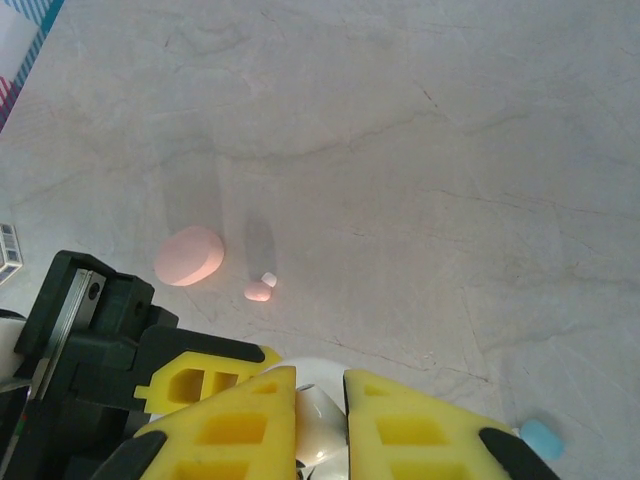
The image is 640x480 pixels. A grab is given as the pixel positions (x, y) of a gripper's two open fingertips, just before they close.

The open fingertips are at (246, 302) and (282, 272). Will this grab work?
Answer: Yes

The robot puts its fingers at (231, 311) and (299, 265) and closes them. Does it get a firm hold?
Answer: Yes

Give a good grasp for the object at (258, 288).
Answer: [[254, 270], [276, 310]]

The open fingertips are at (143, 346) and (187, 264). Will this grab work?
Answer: No

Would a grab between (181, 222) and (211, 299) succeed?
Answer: Yes

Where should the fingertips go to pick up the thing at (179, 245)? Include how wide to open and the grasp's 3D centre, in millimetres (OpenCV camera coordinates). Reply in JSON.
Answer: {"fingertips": [[190, 218], [202, 302]], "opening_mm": 76, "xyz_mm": [-102, 15, 335]}

